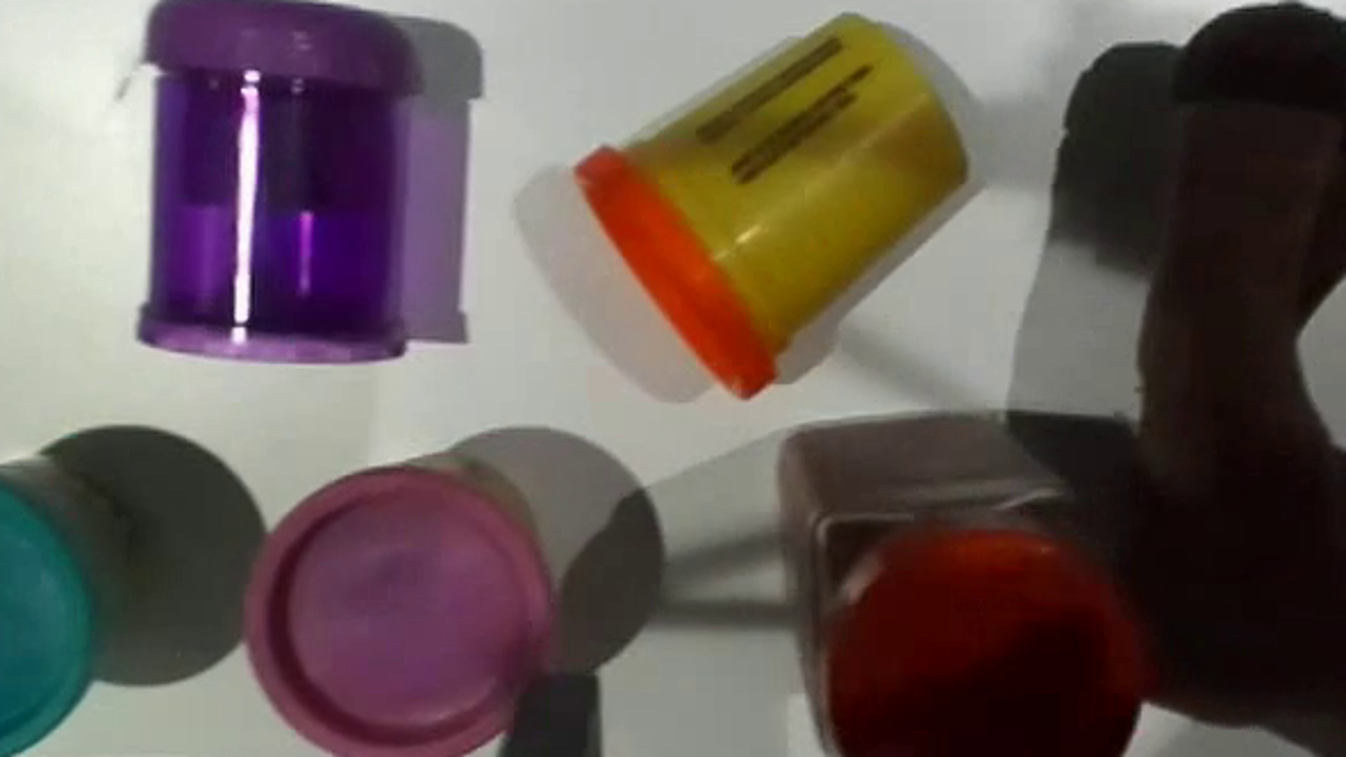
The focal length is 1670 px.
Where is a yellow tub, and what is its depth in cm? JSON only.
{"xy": [821, 173], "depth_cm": 27.6}
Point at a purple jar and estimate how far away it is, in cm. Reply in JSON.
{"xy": [278, 187], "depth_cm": 27.4}
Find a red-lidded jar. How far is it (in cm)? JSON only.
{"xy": [983, 676], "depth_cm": 22.5}
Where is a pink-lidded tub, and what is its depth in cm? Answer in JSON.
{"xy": [405, 614], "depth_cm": 27.9}
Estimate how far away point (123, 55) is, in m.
0.309
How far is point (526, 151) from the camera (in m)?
0.315
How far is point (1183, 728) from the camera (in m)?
0.344
